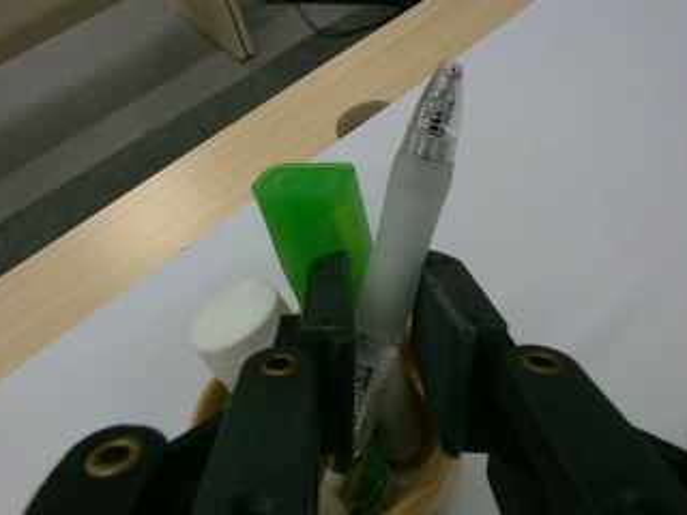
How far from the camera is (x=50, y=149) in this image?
153.3 cm

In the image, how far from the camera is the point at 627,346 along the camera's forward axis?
0.646 feet

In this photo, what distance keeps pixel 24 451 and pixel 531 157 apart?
301 millimetres

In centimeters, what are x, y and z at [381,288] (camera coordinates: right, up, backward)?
(0.7, -0.6, -9.3)

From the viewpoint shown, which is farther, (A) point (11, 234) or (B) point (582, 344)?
(A) point (11, 234)

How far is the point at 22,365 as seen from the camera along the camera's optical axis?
0.811ft

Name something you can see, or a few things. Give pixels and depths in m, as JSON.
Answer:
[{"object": "cup", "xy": [436, 473], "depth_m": 0.102}, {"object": "white-capped marker", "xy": [239, 322], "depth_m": 0.121}, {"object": "frosted white pen", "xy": [419, 183], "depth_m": 0.084}, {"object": "green marker", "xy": [312, 215], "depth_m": 0.093}]

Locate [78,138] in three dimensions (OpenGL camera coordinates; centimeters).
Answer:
(-88.0, 39.6, -153.7)

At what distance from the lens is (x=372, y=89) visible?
35.5 cm

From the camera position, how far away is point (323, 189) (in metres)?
0.09

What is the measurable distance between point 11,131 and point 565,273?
6.399 feet

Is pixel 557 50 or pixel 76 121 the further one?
pixel 76 121

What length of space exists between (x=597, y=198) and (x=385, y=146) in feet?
0.40

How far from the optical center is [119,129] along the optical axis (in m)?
1.52

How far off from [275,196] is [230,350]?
0.04 m

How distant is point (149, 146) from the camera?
1.45 m

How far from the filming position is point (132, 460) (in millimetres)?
58

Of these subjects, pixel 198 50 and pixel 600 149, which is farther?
pixel 198 50
